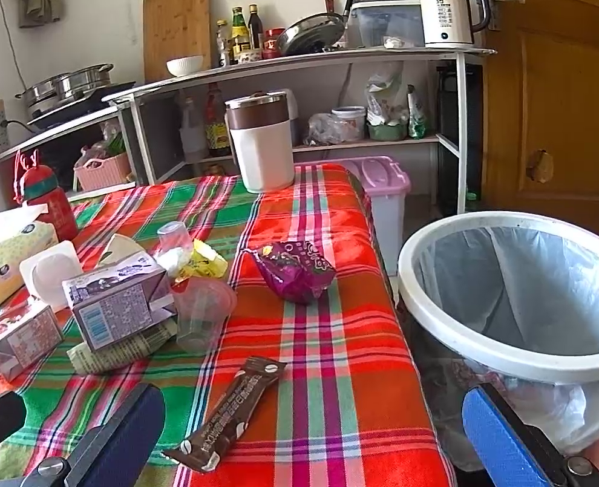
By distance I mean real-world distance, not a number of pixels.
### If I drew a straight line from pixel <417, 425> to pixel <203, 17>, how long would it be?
60.9 in

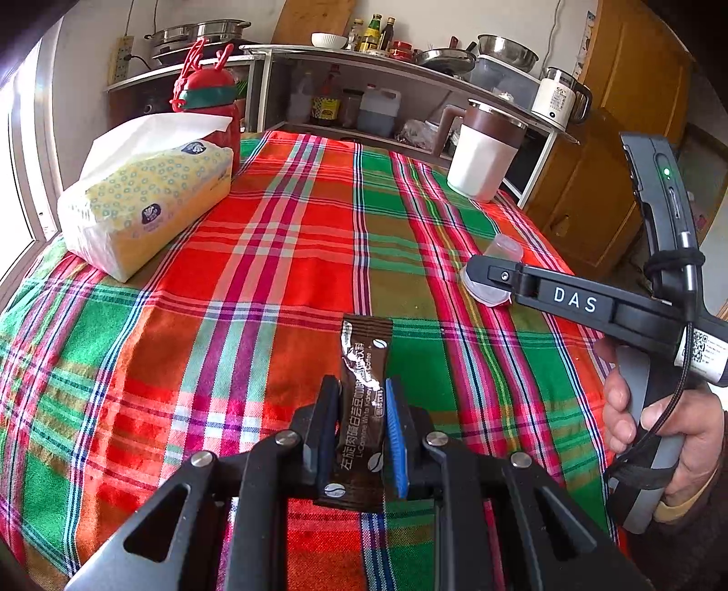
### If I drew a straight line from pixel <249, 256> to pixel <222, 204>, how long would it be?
3.3 in

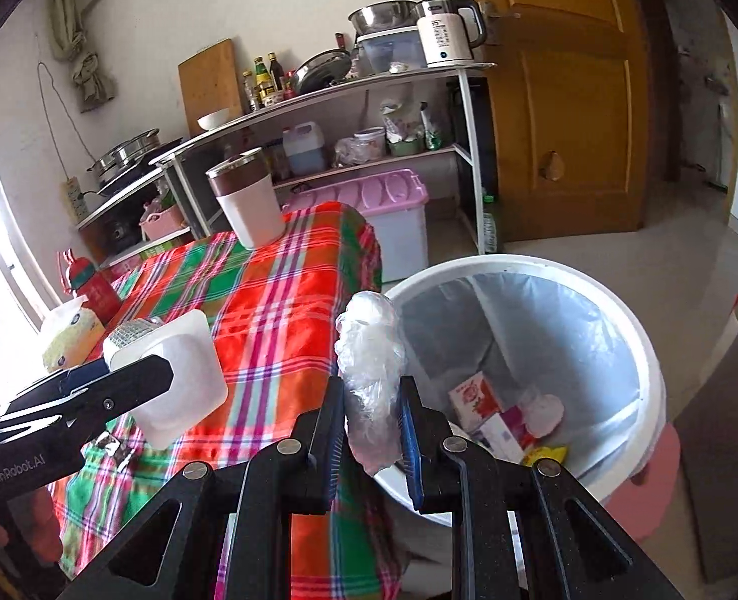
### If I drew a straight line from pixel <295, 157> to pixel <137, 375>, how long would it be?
48.7 in

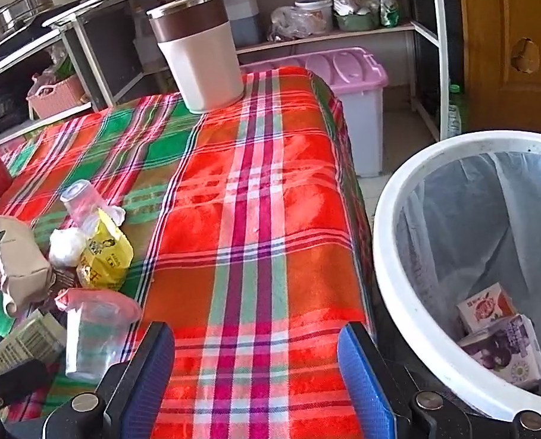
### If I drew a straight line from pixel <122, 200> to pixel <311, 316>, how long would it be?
7.9 in

